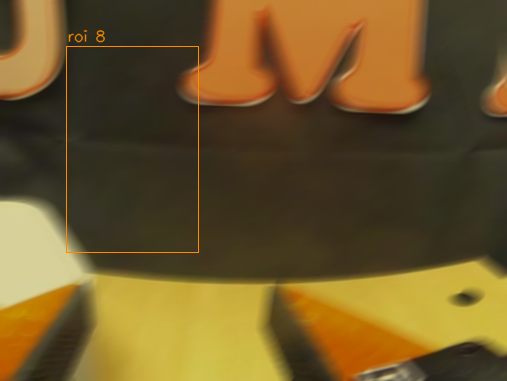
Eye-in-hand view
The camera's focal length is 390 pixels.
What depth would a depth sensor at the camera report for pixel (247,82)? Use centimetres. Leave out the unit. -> 52.4
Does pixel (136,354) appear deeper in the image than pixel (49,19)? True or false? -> true
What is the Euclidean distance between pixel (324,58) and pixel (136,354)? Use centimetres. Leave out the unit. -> 59.7
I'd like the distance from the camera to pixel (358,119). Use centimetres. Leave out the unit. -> 57.5
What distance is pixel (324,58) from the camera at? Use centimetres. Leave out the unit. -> 51.5
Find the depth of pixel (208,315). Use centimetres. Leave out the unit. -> 66.8
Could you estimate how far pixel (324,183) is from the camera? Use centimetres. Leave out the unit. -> 63.0
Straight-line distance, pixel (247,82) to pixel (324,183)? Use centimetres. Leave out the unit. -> 23.2
